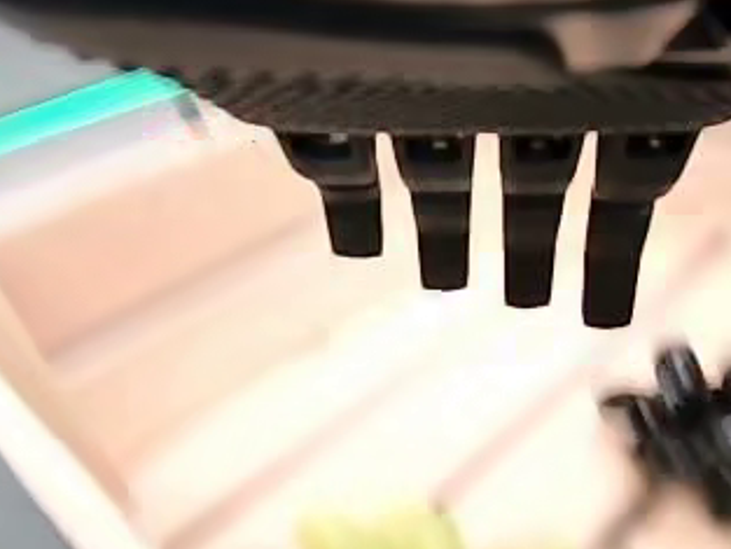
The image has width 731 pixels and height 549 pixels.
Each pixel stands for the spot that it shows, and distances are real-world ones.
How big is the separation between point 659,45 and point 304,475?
0.239 m

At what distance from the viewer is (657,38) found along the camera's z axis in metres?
0.061

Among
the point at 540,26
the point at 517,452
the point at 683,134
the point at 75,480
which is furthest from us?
the point at 517,452

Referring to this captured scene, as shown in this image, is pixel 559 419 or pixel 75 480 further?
pixel 559 419

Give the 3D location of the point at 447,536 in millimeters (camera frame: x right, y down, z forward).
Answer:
(25, 81, 212)

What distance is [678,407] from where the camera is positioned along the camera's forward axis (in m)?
0.228

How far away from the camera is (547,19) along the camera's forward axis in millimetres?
61

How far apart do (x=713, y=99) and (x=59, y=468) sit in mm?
162

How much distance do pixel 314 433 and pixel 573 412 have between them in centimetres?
10.6

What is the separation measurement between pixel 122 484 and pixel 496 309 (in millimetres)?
176

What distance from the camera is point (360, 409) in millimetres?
297

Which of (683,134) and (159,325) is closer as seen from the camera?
(683,134)

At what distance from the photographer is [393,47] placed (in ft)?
0.217

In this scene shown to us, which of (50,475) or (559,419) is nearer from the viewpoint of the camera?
(50,475)

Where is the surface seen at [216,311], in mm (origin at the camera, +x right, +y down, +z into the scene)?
(-69, 18, 350)

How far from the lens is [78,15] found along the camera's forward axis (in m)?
0.069

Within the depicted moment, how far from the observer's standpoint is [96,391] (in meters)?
0.321

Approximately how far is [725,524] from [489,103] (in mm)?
187

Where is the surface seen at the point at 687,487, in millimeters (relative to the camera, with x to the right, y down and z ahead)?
(107, 70, 216)

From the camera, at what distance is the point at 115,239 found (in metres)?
0.324

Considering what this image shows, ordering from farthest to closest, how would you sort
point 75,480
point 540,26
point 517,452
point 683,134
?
point 517,452 → point 75,480 → point 683,134 → point 540,26

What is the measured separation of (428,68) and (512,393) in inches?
8.98

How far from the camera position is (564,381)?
0.276 meters
